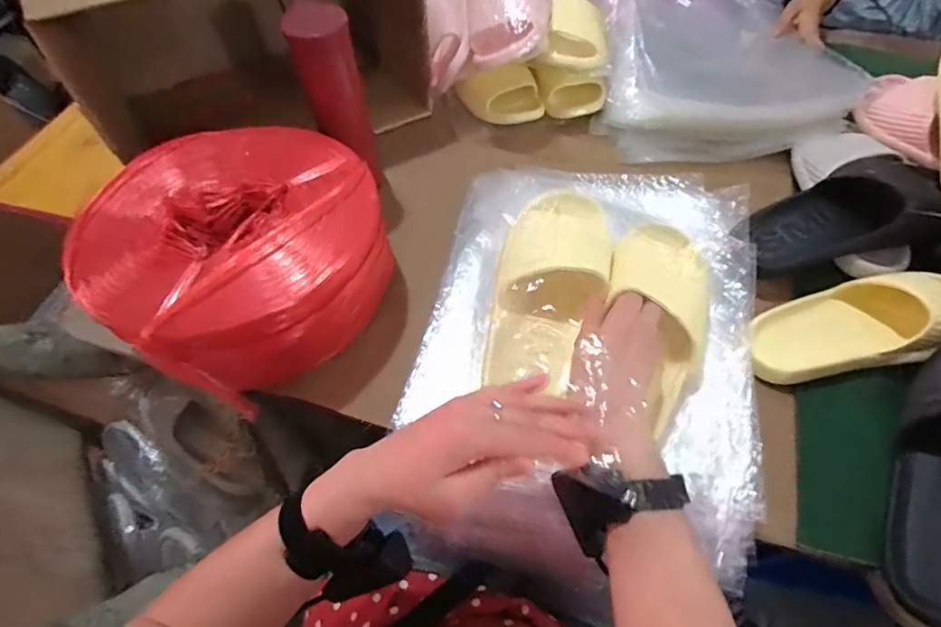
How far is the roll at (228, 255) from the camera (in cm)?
52.7
